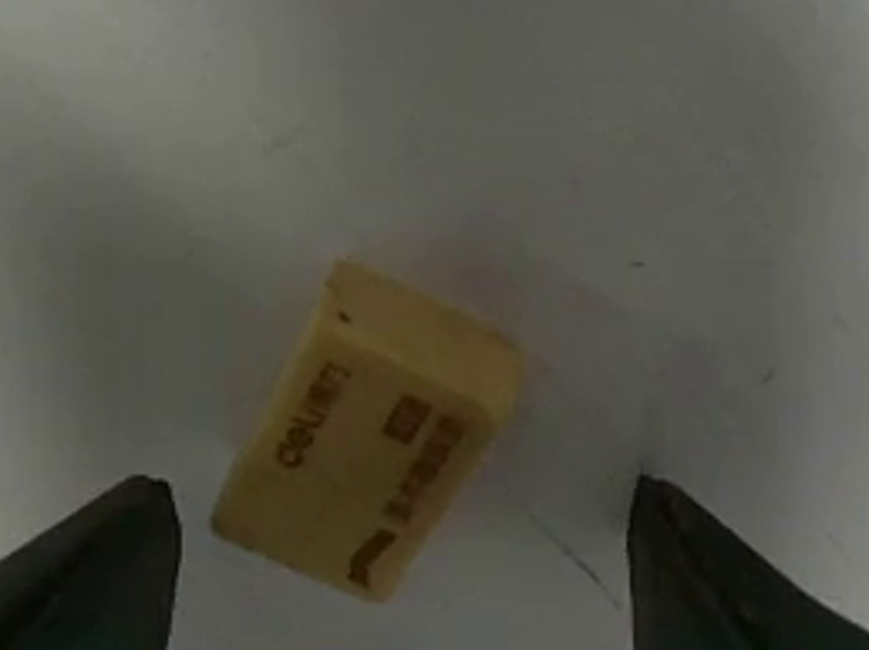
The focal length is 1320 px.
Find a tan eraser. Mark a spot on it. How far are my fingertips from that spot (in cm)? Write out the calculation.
Where the fingertips would meet: pixel (399, 507), depth ~ 14.9 cm
Tan eraser: pixel (399, 388), depth ~ 13.1 cm
Ahead = object depth - fingertip depth = 13.1 - 14.9 = -1.8 cm
Right of the fingertips ~ 0.1 cm
Down from the fingertips ~ -1.4 cm
Total distance = sqrt(ahead**2 + right**2 + down**2) = sqrt((-1.8)**2 + 0.1**2 + (-1.4)**2) = 2.3 cm
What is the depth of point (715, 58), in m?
0.12
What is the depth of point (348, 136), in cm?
12.7
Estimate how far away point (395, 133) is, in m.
0.13
